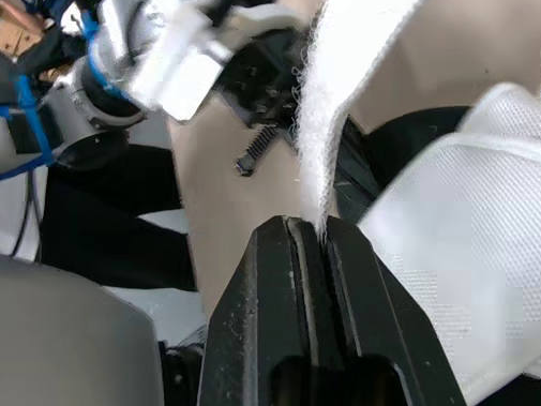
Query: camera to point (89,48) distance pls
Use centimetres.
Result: 29.2 centimetres.
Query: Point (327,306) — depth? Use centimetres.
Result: 6.6 centimetres.
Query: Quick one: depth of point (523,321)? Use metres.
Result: 0.135 metres.
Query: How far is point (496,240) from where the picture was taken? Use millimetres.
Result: 148 millimetres.
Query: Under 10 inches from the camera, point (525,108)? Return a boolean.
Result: True
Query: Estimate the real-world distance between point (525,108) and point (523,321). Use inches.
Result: 3.2 inches.
